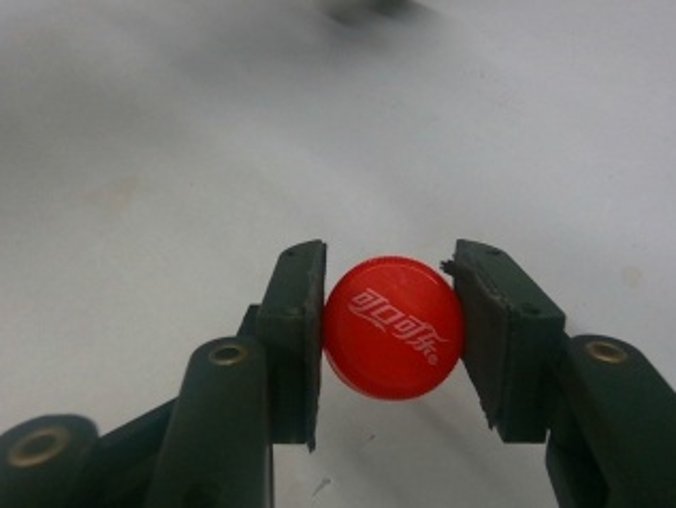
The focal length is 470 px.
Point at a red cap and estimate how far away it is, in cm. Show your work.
Location: (393, 325)
Edge pixels: (394, 257), (394, 400)
Apparent size = 400 - 257 = 143 px
Actual size ≈ 2.6 cm
Distance = focal length · actual size / apparent size = 470 · 2.6 / 143 = 8.5 cm
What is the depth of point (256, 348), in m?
0.070
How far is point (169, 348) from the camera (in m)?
0.149
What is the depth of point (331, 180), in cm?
17.2
